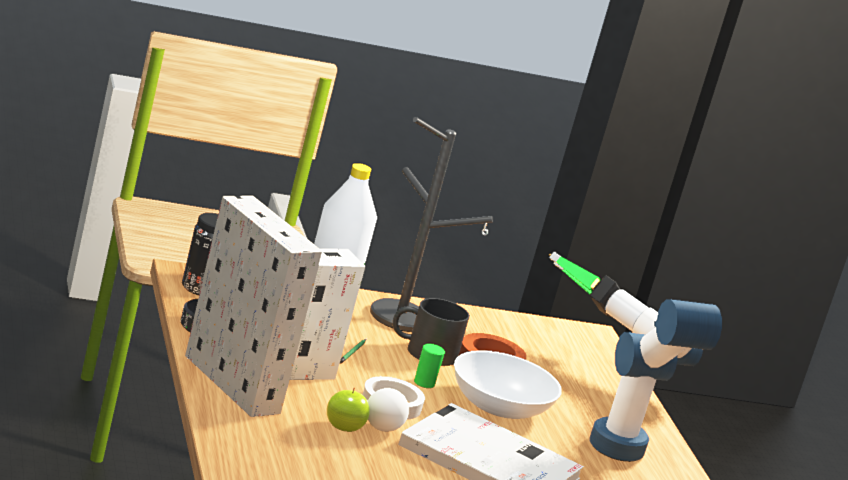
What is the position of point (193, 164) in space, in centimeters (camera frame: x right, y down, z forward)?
(-69.2, -22.7, 642.5)

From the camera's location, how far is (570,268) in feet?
12.29

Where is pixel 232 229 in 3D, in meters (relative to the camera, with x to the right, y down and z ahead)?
(-0.292, -0.016, 3.263)

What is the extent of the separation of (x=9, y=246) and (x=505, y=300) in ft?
4.63

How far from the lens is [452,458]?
324.0 centimetres

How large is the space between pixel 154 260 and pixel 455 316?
1.741 feet

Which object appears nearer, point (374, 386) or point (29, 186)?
point (374, 386)

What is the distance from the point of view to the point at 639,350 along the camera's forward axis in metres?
3.37

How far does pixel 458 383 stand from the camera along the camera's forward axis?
3458 millimetres

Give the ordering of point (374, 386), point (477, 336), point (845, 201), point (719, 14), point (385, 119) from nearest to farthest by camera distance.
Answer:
point (374, 386) → point (477, 336) → point (719, 14) → point (845, 201) → point (385, 119)

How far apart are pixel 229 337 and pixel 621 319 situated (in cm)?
76.5

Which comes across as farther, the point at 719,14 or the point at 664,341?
the point at 719,14

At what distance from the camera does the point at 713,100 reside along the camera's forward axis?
17.802ft

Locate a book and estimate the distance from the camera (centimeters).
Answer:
(483, 449), 329.1 centimeters

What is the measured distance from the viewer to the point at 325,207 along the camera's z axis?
3.47 metres

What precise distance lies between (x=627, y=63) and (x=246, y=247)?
222.8cm

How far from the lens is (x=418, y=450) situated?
3266 millimetres

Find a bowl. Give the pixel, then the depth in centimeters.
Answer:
(505,384), 355.6 centimeters

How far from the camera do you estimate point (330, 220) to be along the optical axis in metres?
3.46
